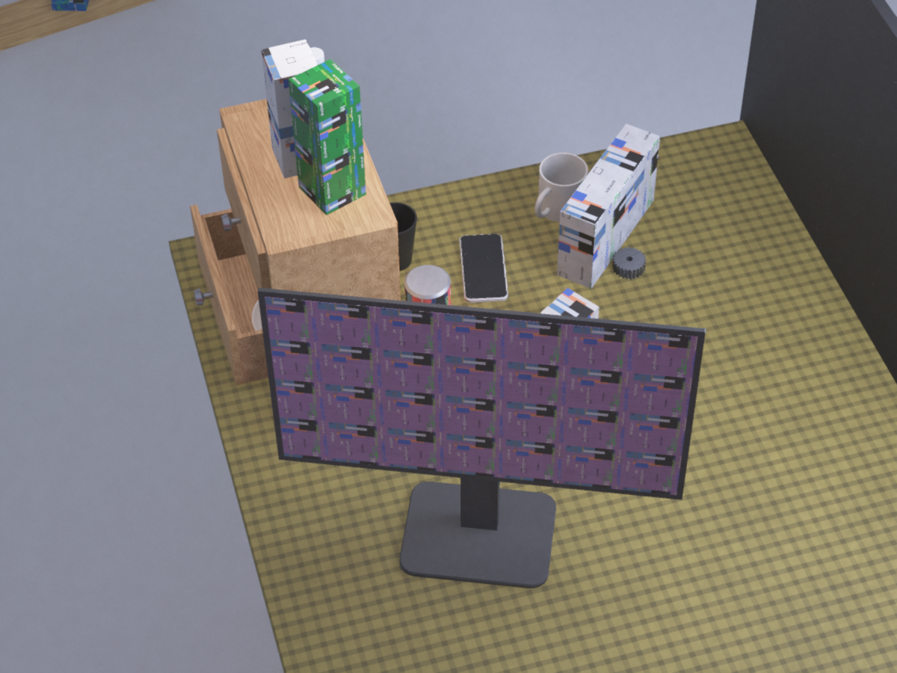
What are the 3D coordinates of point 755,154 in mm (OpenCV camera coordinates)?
(543, -322, 3359)

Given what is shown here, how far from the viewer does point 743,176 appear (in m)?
3.323

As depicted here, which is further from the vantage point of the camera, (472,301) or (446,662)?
(472,301)

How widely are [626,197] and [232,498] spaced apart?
3.991 ft

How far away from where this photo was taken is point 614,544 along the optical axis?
2.812 m

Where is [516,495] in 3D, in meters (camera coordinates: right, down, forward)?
(0.103, 0.240, 2.860)

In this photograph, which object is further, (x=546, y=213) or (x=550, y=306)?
(x=546, y=213)

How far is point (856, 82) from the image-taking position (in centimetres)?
290.6

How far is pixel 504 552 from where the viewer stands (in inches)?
109.94

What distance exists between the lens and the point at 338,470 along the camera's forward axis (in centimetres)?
290.7

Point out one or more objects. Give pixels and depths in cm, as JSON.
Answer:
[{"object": "monitor", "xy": [481, 415], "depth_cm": 260.1}, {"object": "box", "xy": [607, 206], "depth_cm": 306.3}]

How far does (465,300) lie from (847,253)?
628 mm

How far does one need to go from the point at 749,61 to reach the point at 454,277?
0.662 metres

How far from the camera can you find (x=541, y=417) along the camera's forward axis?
8.490 ft

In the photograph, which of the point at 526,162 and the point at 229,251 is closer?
the point at 229,251

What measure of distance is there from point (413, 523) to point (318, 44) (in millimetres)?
2292

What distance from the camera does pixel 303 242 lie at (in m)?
2.785

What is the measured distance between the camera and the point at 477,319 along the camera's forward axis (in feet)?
8.051
